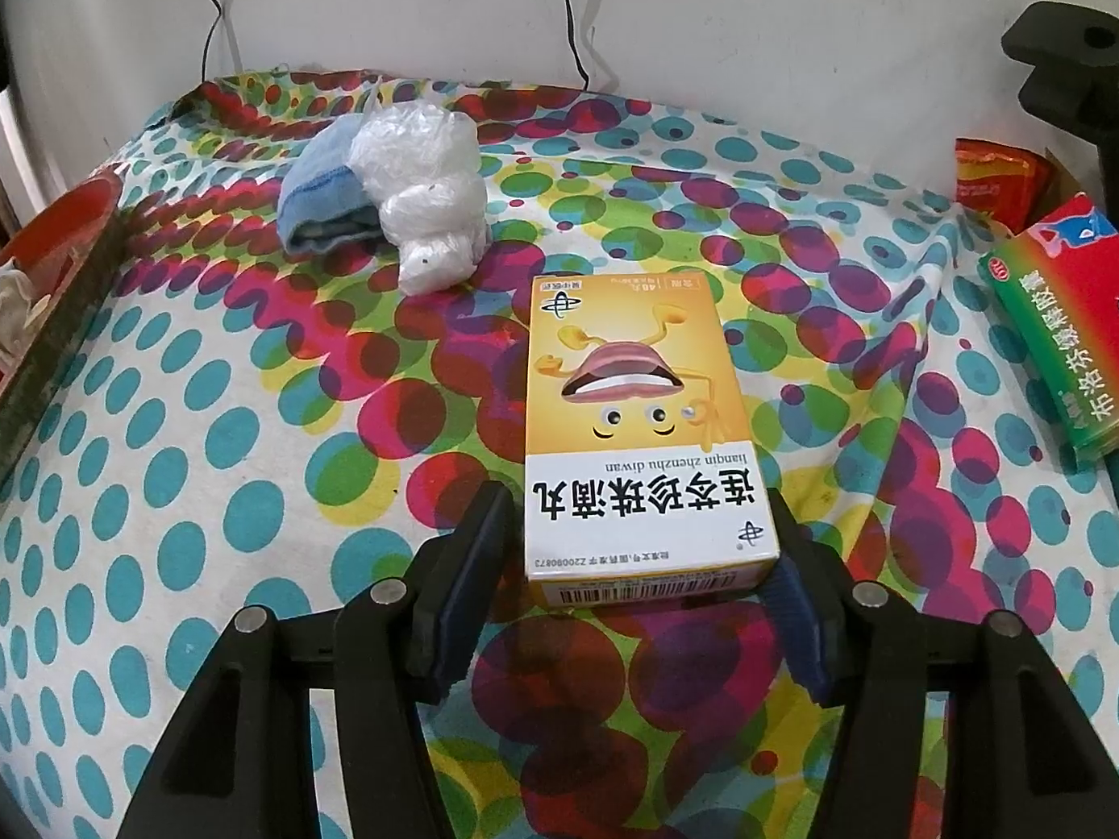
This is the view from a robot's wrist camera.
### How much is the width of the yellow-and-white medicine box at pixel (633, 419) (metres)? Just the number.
0.050

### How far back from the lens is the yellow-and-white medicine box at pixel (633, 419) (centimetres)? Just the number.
11.0

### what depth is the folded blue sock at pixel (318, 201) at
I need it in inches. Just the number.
6.4

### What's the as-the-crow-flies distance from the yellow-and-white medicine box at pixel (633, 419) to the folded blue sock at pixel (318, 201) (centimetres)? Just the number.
15.6

